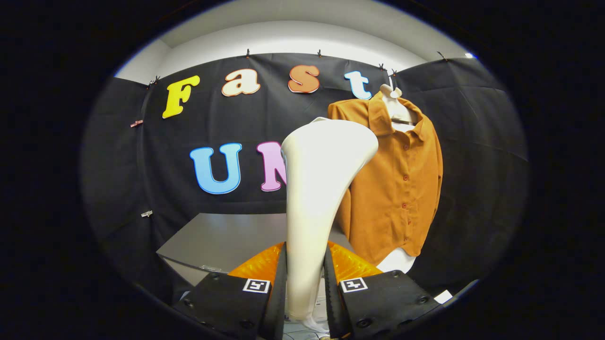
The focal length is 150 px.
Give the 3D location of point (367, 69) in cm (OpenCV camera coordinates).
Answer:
(49.0, -96.9, 85.4)

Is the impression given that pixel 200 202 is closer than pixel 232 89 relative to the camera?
No

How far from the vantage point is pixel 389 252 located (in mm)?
397

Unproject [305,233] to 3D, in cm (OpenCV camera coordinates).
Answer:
(0.0, 5.0, 11.1)

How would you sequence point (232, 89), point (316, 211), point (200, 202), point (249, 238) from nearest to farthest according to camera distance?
point (316, 211) < point (249, 238) < point (232, 89) < point (200, 202)

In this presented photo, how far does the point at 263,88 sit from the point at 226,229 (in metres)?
0.844

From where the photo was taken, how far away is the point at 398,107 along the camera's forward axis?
1.218 ft

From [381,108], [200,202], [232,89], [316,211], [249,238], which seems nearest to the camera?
[316,211]

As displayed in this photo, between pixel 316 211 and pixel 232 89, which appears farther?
pixel 232 89

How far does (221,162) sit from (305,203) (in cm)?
82.0

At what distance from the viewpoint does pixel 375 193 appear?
38.1 cm

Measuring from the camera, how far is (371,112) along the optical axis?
353 mm

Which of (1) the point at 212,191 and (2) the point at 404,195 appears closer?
(2) the point at 404,195

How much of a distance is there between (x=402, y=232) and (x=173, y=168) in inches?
47.93

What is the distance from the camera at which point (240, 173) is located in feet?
2.665

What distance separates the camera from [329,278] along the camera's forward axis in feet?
0.233

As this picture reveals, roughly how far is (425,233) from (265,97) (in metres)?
1.071

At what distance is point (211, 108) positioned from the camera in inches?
27.36

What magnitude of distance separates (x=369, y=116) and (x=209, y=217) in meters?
0.660

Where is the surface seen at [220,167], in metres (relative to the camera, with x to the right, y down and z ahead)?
(-0.480, -0.054, 0.782)

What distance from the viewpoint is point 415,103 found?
839 mm

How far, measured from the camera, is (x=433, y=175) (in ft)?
1.303

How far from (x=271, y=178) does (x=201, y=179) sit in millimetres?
436
